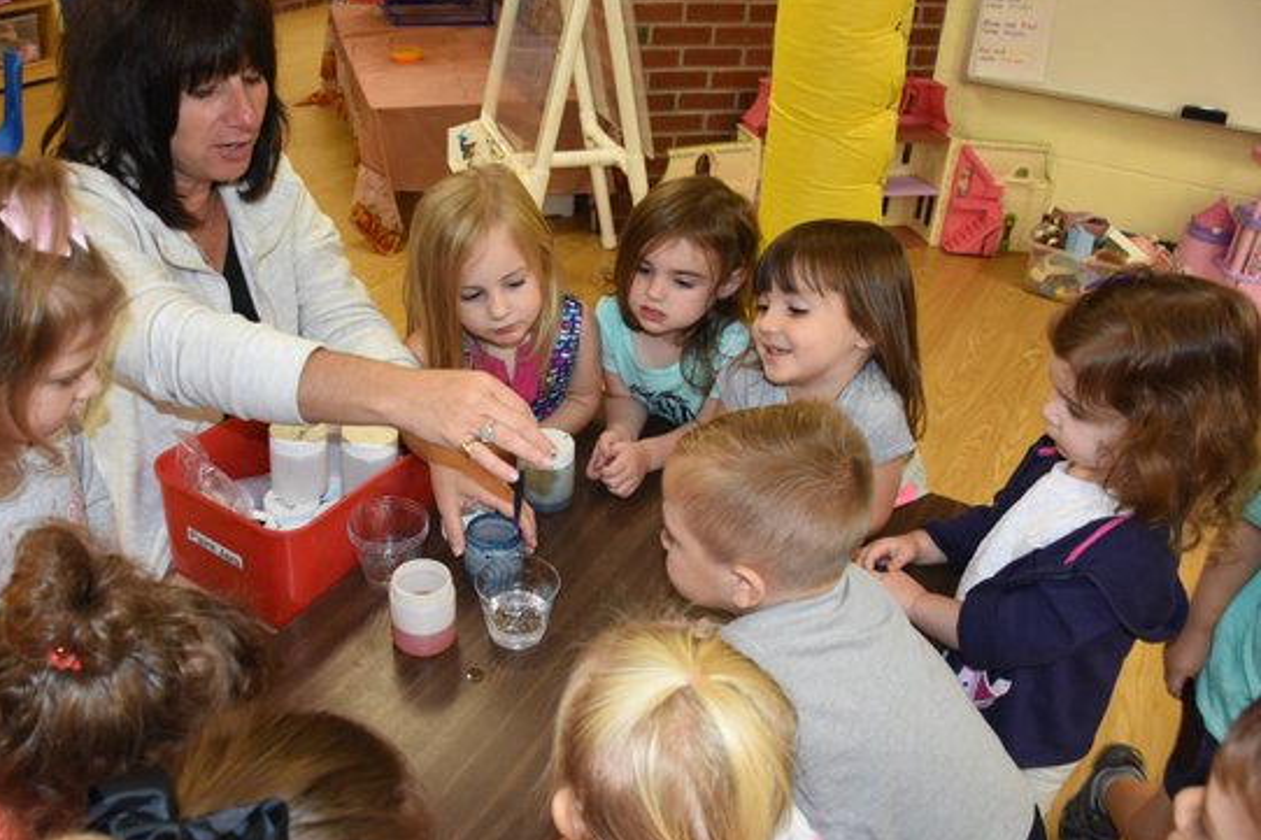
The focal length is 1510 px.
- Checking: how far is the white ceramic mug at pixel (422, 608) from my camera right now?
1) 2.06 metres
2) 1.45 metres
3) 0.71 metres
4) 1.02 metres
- 2
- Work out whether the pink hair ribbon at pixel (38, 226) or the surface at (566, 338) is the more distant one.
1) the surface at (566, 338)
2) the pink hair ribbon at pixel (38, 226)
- 1
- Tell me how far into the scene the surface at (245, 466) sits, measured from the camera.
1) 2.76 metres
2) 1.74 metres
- 2
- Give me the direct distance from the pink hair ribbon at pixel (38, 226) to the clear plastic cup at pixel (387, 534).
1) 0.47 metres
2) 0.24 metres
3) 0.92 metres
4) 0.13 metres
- 1
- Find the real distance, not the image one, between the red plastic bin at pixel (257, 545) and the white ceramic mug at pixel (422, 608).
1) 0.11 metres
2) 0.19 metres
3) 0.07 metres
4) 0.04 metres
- 2
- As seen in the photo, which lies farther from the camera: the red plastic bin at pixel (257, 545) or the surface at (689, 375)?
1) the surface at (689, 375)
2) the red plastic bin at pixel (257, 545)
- 1
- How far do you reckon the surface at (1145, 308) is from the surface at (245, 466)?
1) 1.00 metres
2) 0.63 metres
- 1
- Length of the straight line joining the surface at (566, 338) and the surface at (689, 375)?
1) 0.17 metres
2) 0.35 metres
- 1
